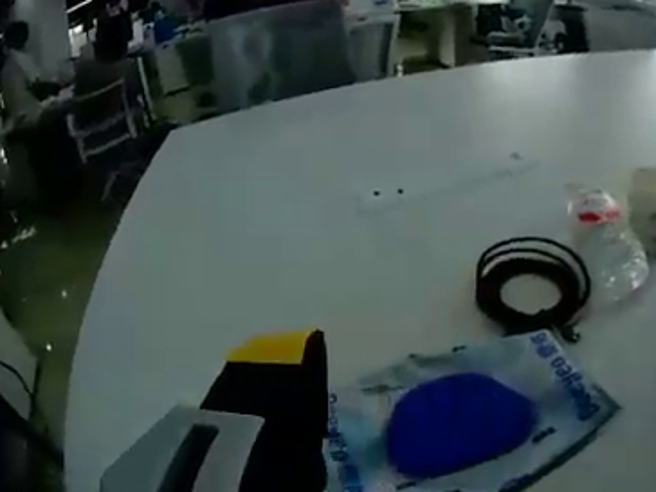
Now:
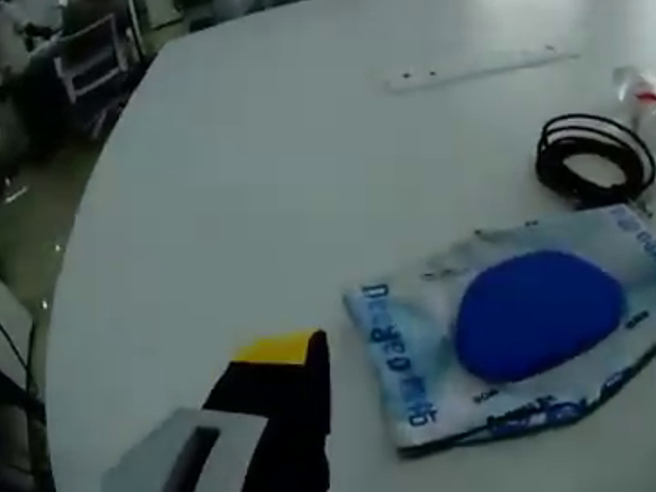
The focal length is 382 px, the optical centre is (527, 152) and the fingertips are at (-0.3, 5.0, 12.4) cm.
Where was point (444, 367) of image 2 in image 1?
[375, 461]
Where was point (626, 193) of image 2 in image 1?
[551, 319]
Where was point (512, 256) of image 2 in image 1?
[439, 377]
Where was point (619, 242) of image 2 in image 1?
[535, 366]
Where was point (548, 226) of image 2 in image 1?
[473, 351]
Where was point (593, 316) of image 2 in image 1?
[503, 431]
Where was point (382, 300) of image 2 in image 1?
[332, 406]
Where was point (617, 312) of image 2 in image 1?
[526, 428]
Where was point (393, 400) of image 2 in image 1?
[333, 481]
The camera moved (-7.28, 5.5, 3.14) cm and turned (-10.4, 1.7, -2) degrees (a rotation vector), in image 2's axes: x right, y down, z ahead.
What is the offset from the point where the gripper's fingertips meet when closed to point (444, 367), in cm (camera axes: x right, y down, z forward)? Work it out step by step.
Match in image 1: (375, 461)
Lens distortion: too large to triangulate
Estimated depth ≈ 19.3 cm
Right of the camera ≈ -4.8 cm
Down from the camera ≈ 12.5 cm
From the fingertips = (right, down, depth) - fingertips = (-4.8, 12.5, 19.3) - (-0.3, 5.0, 12.4) = (-4.5, 7.5, 6.9) cm
Between the fingers? no
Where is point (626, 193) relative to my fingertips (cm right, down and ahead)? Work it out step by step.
Match in image 1: (551, 319)
Lens distortion: small
Without the rotation = (551, 319) rotated by (10.4, -1.7, 2) degrees = (534, 242)
Disparity in x = 534 - 626 = -92 px
Pixels from centre = 534 - 527 = 7 px
Depth = (focal length · move right - pixels from centre · move ahead) / disparity = (382 · (-7.28) - 7 · 3.14) / (-92) = (-2780.96 - 21.98) / (-92) = -2802.94 / (-92) = 30.5 cm
Right of the camera ≈ 8.1 cm
Down from the camera ≈ 3.4 cm
From the fingertips = (right, down, depth) - fingertips = (8.1, 3.4, 30.5) - (-0.3, 5.0, 12.4) = (8.4, -1.6, 18.1) cm
Between the fingers? no
